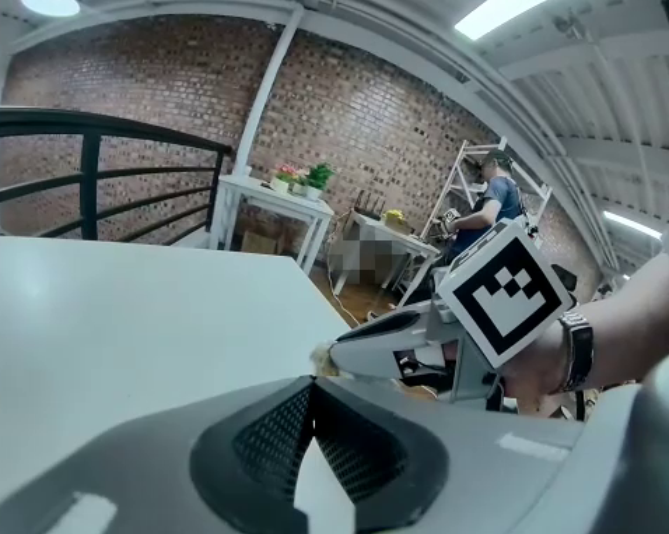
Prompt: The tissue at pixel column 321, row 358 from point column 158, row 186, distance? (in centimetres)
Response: approx 275 centimetres

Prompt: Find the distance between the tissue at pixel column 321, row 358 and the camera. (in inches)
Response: Roughly 8 inches from the viewpoint.

